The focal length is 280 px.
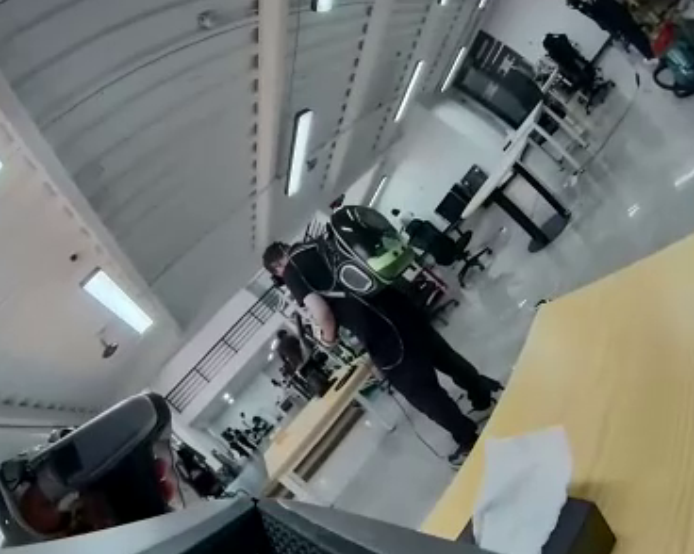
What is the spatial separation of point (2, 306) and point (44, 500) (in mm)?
2326

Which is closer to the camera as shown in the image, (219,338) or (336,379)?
(336,379)

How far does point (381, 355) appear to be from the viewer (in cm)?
143.1

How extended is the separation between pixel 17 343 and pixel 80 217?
49.35 inches

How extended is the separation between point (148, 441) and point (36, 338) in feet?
8.97

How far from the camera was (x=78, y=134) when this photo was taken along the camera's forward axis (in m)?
1.23

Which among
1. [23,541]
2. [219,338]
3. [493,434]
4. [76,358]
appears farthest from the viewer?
[219,338]

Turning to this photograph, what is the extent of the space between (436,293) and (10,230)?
15.775ft

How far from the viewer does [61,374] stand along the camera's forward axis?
1.82 metres

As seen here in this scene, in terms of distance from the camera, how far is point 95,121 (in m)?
1.29

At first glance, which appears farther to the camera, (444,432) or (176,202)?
(176,202)

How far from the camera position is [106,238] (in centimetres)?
160.1

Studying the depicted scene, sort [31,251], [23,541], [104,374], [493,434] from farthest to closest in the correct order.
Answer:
1. [104,374]
2. [31,251]
3. [493,434]
4. [23,541]

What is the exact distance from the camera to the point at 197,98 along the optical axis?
6.440ft

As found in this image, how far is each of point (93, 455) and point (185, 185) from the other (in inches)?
110.59

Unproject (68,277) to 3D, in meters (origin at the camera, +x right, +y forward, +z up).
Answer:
(-2.112, 1.582, 0.141)

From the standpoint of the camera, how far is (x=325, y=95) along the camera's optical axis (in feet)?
11.80

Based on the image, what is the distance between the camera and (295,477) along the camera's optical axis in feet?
4.27

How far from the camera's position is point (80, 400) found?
2245 mm

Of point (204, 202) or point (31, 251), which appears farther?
point (204, 202)

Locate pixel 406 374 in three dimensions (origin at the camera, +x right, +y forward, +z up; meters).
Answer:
(0.311, 1.402, -0.465)

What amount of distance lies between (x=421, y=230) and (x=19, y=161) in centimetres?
442.0

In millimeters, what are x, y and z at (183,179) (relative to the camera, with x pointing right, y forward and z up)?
(-1385, 2327, 953)
